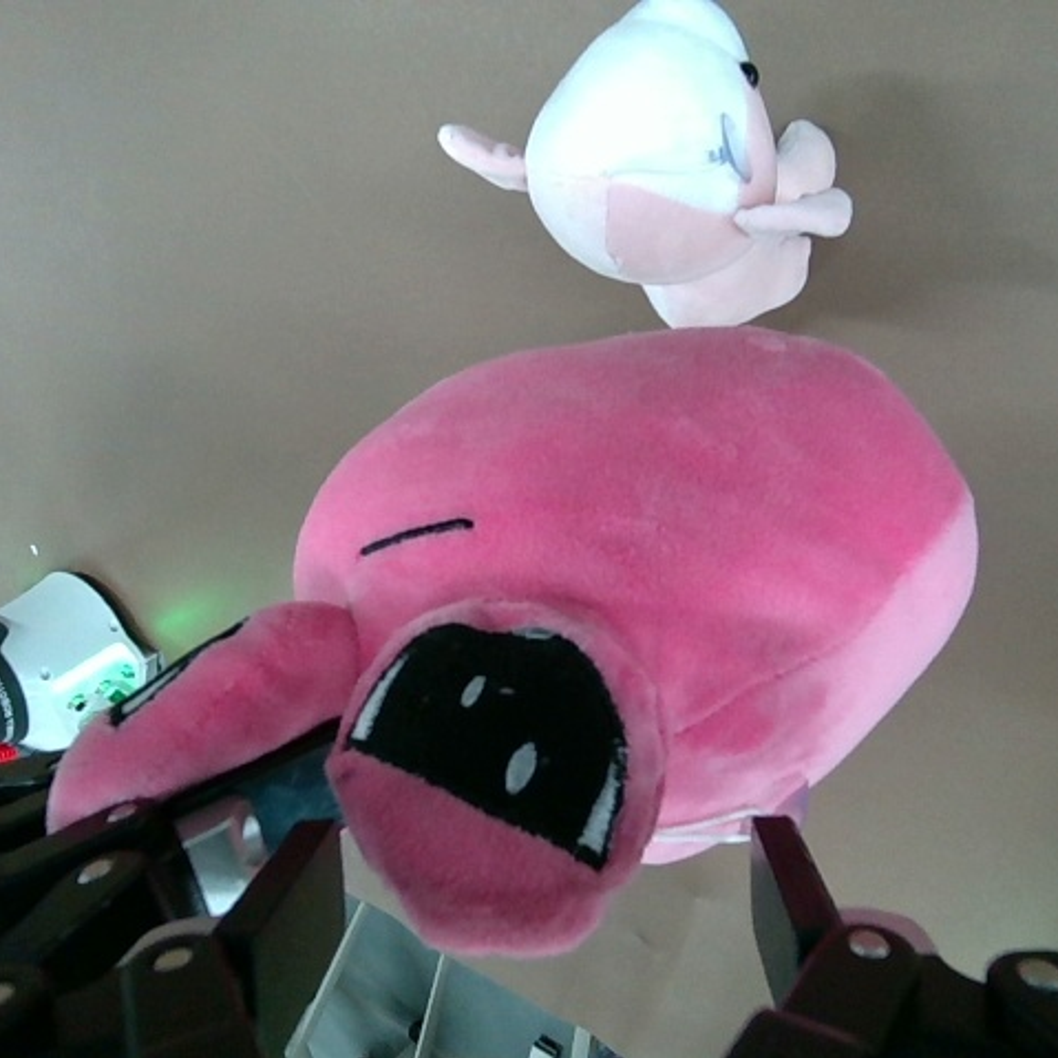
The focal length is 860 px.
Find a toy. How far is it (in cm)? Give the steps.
Location: (652, 171)
Edges: (569, 253), (759, 95)
Apparent size = √((759 − 569)² + (253 − 95)²) = 247 px
Physical size ≈ 9.7 cm
Distance from the camera = focal length × physical size / apparent size = 860 × 9.7 / 247 = 33.8 cm
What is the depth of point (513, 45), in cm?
49.5
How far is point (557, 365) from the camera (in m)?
0.200
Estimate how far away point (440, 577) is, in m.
0.169
